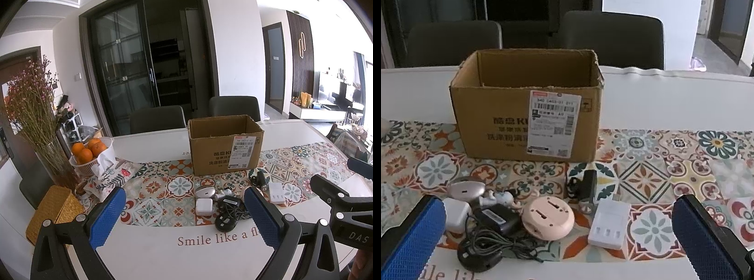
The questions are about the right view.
Between the pink round case located at 548,216 and the black plug located at 585,185, what's closest to the camera?
the pink round case
Checking: how far is the white cube charger located at 455,214 from my camera right now?
36.2 centimetres
How far back from the lens is the open cardboard box located at 529,105?
41.3 centimetres
To pick up the open cardboard box located at 529,105, how wide is it across?
22.7 centimetres
Looking at this photo, what's the depth of the white battery charger located at 609,230?
35.7 centimetres
